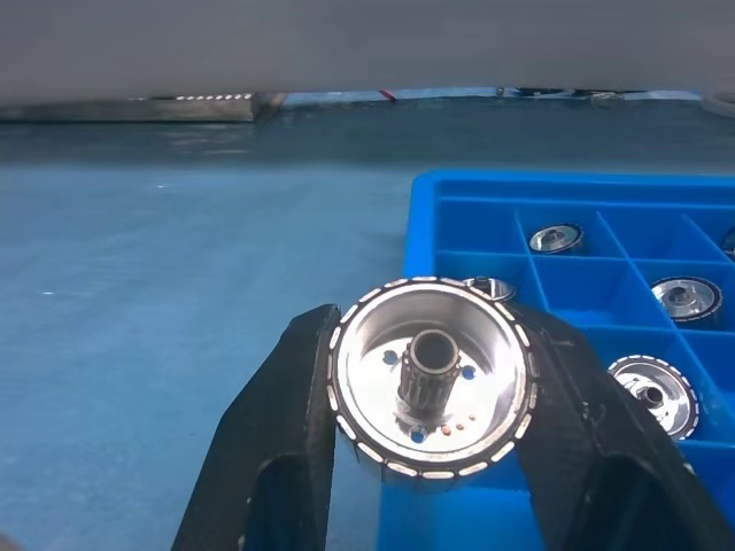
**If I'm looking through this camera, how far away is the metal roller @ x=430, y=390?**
Approximately 80 mm

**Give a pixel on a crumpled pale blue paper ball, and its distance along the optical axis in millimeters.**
I don't see the crumpled pale blue paper ball anywhere in the frame.

